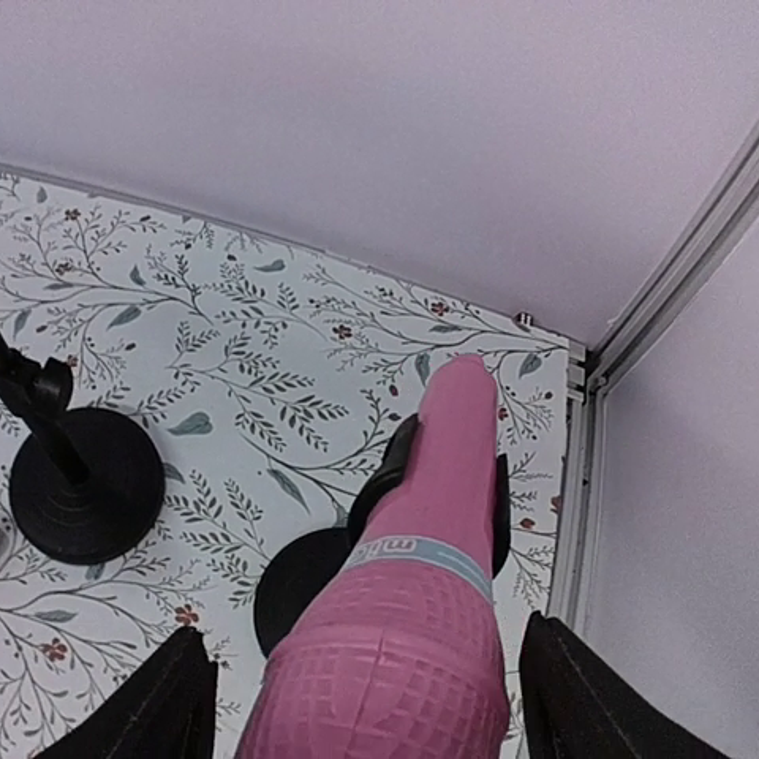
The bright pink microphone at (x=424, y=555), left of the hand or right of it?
right
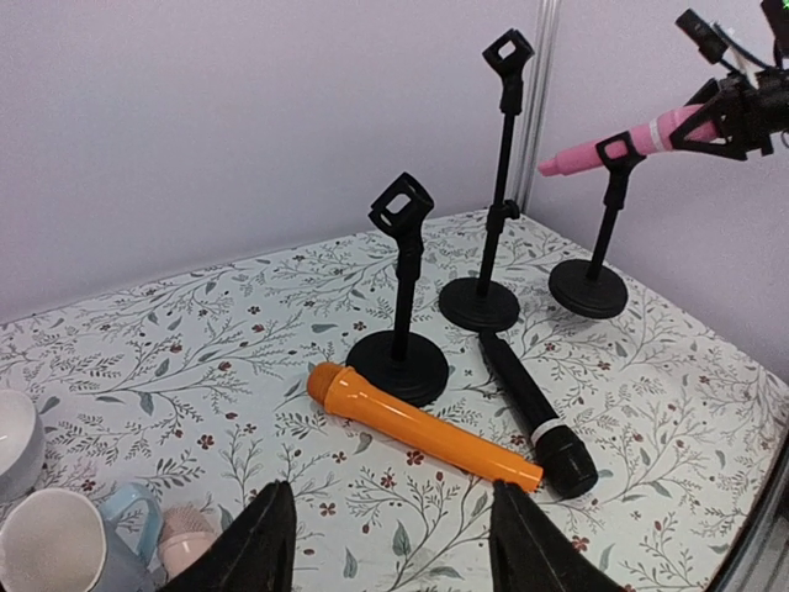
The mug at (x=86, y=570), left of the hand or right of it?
left
